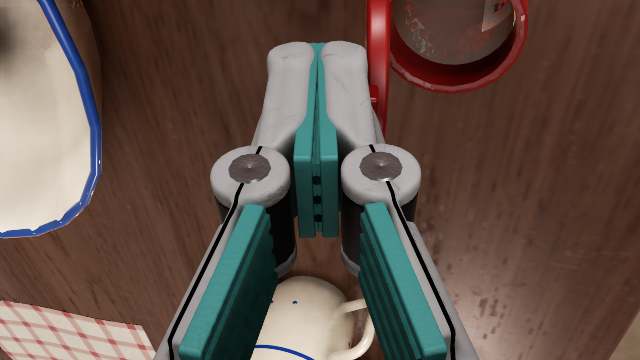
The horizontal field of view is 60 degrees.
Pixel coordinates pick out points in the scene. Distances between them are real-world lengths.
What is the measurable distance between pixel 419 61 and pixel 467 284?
0.234 metres

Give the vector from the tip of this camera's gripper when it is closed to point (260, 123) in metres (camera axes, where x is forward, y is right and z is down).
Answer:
(-0.020, -0.012, 0.004)

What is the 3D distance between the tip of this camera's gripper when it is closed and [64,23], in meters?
0.157

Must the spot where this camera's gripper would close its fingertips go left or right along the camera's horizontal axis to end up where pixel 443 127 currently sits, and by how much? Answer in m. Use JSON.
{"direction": "right", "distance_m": 0.067}

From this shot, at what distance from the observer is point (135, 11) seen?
29.9 centimetres

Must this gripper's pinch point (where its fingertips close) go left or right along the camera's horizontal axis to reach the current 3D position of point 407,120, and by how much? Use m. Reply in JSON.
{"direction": "right", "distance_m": 0.048}

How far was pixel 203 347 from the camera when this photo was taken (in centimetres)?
7.7

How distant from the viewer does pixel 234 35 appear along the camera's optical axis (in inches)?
11.52

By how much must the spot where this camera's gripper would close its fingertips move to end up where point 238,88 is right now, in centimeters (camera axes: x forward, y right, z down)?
(18.1, -4.7, -3.6)

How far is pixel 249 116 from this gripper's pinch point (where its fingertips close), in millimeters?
199

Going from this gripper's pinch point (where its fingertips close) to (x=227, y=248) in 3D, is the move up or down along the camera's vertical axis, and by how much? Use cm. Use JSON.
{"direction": "down", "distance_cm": 2.7}

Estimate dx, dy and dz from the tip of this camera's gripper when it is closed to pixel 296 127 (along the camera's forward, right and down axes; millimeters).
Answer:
(-23, -4, 6)

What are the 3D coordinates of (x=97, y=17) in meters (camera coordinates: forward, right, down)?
(0.309, -0.125, -0.091)

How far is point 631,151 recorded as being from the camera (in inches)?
10.82

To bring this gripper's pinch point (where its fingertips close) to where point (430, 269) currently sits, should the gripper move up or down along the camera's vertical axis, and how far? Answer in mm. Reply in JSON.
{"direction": "down", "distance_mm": 32}

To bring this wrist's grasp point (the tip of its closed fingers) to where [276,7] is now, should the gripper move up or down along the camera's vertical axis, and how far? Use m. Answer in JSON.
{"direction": "up", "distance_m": 0.070}

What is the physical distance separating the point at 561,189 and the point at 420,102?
93 mm

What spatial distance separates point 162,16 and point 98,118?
6.8cm

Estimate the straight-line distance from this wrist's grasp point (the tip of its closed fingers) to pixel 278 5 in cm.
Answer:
15.6

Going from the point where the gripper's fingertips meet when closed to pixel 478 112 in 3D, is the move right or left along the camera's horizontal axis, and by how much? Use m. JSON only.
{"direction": "right", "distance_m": 0.082}
